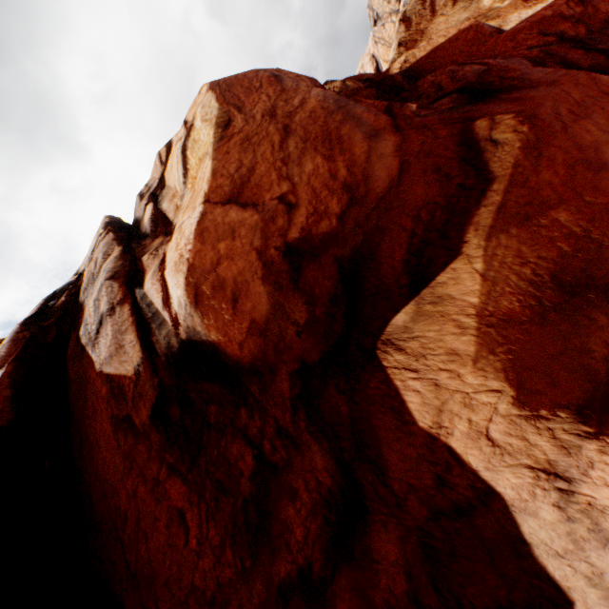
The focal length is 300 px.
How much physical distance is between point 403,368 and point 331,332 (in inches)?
35.9

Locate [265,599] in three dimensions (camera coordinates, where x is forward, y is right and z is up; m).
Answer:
(2.84, -0.37, -2.76)

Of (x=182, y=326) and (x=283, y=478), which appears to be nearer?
(x=283, y=478)

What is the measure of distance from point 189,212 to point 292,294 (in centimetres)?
180

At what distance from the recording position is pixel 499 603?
1.88 m

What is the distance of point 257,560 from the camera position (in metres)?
2.96

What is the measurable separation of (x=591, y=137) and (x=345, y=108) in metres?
2.52

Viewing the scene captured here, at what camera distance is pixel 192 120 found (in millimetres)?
4758

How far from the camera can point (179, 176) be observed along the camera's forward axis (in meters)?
5.11

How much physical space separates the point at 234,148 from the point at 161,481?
3.91 metres

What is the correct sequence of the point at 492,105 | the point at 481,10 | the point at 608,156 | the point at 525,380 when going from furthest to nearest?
the point at 481,10 > the point at 492,105 > the point at 608,156 > the point at 525,380

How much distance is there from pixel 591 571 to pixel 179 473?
336 centimetres

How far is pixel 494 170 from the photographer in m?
2.52

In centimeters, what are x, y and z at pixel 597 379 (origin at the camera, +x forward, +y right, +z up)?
(174, 168, -43)

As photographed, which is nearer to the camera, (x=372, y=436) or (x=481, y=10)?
(x=372, y=436)

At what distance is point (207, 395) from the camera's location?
3361mm

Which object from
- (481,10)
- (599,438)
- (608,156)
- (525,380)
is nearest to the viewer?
(599,438)

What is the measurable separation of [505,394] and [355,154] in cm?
276

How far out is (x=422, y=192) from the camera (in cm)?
287

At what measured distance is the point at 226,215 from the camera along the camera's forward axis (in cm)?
334

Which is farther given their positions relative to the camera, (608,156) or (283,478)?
(283,478)

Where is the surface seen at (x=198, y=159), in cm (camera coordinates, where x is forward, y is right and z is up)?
(461, -161, 220)

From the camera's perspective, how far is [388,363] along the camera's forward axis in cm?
268
